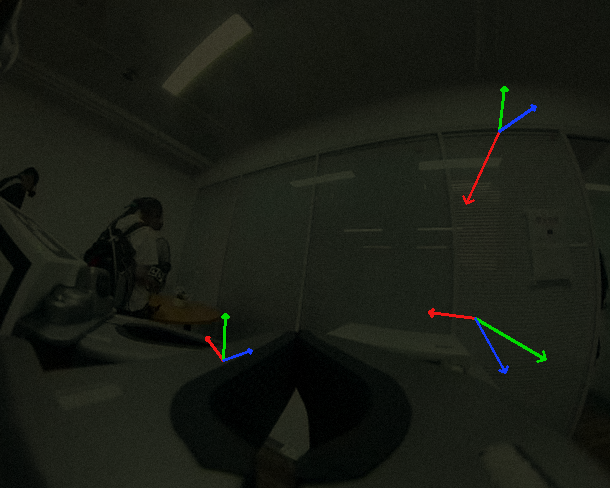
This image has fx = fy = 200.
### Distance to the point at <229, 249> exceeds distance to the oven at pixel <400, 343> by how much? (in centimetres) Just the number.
163

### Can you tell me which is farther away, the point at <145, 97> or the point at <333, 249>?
point at <145, 97>

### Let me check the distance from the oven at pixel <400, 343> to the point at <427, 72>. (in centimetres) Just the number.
228

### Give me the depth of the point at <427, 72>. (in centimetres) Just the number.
134

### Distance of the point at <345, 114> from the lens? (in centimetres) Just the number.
174

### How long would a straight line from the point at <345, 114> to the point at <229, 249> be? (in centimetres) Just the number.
190

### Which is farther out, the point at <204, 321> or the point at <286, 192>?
point at <286, 192>

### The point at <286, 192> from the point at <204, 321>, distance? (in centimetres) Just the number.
136

